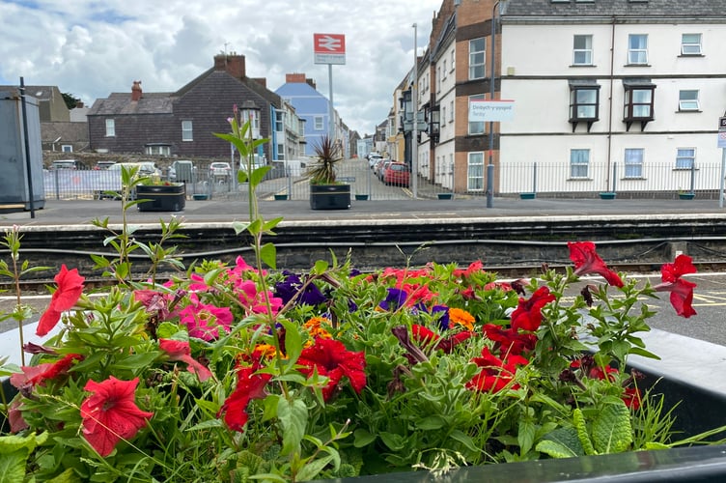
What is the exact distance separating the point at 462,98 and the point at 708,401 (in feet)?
102

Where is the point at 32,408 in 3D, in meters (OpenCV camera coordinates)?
(-0.56, 0.28, 1.00)

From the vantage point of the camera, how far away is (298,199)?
2636cm

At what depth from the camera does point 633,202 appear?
23.5m

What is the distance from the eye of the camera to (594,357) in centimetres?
137

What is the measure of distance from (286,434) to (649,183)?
32.1 metres

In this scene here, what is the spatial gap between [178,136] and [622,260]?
48237 mm

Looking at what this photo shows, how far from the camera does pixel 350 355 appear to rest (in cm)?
107

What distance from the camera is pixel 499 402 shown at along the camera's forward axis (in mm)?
1098

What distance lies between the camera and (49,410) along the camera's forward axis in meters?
1.01

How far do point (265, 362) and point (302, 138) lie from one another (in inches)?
3133

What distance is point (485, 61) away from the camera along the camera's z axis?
30.1 metres

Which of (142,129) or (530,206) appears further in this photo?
(142,129)

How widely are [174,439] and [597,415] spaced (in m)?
0.76

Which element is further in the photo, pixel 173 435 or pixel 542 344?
pixel 542 344

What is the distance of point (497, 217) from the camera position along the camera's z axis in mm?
11031

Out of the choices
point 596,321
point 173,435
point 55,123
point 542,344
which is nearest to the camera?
point 173,435

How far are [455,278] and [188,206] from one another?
2016 centimetres

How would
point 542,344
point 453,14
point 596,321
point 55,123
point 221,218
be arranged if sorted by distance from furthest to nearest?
point 55,123
point 453,14
point 221,218
point 596,321
point 542,344

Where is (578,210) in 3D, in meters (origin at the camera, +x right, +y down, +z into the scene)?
(6.27, -0.91, 17.23)

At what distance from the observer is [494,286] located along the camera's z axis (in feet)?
6.58

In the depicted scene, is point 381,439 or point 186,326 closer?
point 381,439

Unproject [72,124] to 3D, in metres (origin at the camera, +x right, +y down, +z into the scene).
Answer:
(-33.13, -13.40, 67.69)
